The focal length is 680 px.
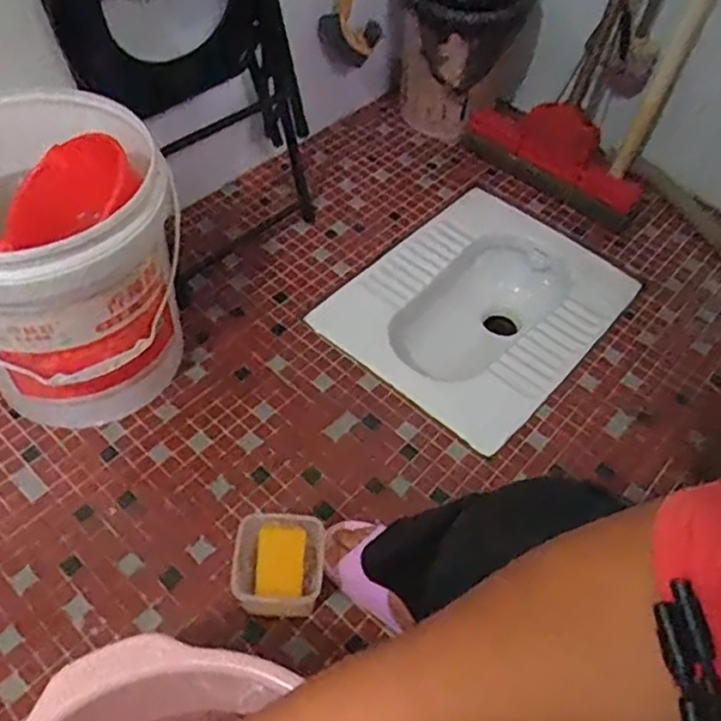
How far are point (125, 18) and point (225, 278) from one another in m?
0.412

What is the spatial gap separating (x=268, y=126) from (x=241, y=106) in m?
0.053

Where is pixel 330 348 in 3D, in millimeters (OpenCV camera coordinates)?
(-48, -18, 1073)

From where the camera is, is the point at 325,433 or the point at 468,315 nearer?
the point at 325,433

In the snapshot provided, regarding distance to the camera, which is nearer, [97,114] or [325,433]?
[97,114]

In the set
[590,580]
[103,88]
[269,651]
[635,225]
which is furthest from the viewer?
[635,225]

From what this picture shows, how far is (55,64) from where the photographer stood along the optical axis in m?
0.847

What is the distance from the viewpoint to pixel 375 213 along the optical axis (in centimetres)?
124.0

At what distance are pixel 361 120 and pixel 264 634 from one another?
0.986 metres

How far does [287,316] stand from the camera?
43.55 inches

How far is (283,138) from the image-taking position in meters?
1.137

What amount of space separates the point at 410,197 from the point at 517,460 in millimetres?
553

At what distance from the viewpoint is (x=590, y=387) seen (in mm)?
1048

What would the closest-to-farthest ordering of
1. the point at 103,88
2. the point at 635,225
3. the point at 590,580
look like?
1. the point at 590,580
2. the point at 103,88
3. the point at 635,225

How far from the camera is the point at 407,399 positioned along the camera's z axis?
3.309 feet

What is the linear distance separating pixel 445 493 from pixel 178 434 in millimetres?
387

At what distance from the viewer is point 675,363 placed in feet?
3.608

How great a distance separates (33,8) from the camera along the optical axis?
2.617ft

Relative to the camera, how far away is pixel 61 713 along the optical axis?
574 millimetres

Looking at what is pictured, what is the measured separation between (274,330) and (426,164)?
46.7 centimetres

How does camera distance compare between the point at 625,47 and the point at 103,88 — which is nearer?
the point at 103,88

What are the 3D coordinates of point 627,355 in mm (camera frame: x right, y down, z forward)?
(433, -8, 1096)

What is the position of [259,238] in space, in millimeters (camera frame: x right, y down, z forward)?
(-176, -213, 1177)
